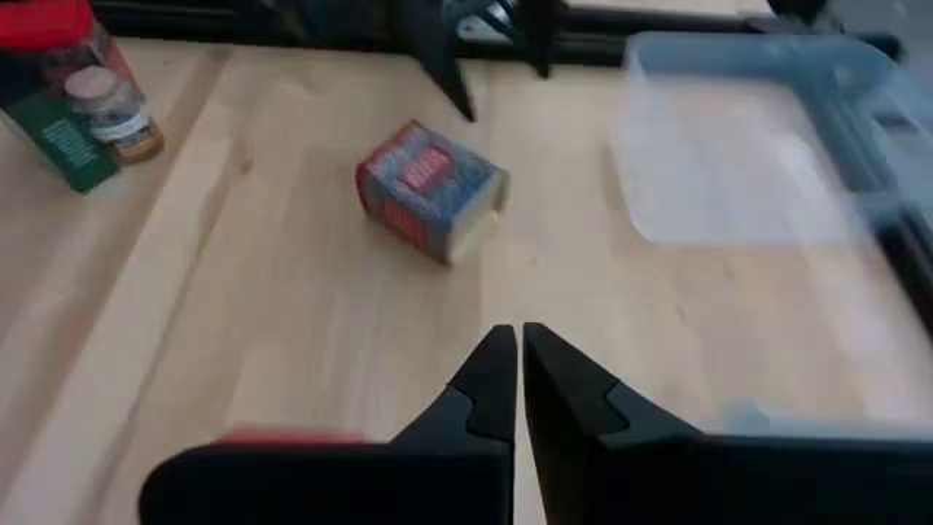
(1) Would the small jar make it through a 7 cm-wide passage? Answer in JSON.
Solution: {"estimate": true}
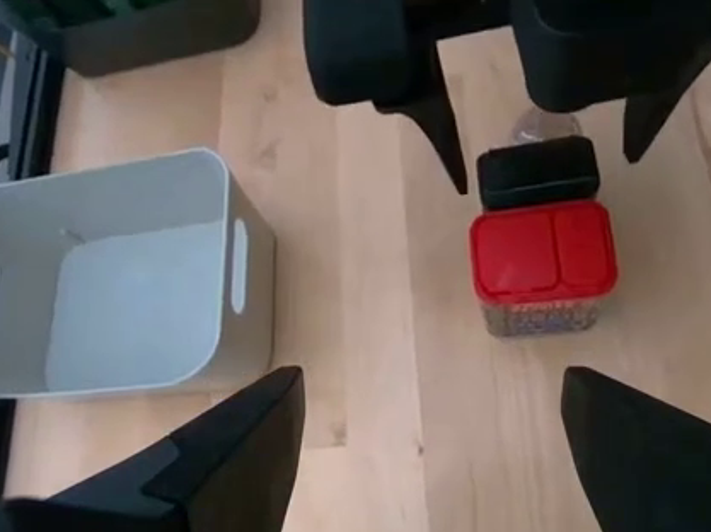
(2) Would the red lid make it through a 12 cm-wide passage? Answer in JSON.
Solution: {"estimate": true}
